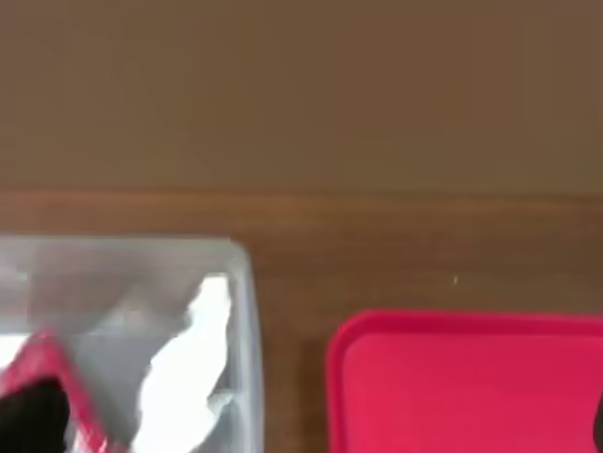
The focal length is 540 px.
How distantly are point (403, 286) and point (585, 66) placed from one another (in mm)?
249

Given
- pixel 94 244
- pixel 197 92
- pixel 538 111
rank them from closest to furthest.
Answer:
pixel 94 244
pixel 197 92
pixel 538 111

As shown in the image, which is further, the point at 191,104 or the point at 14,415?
the point at 191,104

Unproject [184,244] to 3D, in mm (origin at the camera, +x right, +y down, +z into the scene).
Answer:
(-73, 11, 350)

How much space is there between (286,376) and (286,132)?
0.205m

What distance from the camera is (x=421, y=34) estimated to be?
0.411 metres

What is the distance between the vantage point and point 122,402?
1.248ft

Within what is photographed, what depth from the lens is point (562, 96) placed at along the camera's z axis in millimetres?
474

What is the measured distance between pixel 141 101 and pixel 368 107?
0.611 feet

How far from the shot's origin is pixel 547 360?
442 mm

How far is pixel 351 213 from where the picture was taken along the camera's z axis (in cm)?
52.9

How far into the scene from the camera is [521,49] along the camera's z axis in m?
0.431

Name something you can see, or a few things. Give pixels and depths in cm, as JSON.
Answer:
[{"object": "crumpled white napkin", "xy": [191, 370], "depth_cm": 36.2}, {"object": "red foil wrapper", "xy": [42, 356], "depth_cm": 35.8}]

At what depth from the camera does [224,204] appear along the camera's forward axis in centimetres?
51.8

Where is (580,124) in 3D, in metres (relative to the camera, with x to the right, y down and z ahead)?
(0.270, -0.099, 0.504)

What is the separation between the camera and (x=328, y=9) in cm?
38.8

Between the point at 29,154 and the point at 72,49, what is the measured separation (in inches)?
4.63

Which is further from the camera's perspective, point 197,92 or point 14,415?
point 197,92
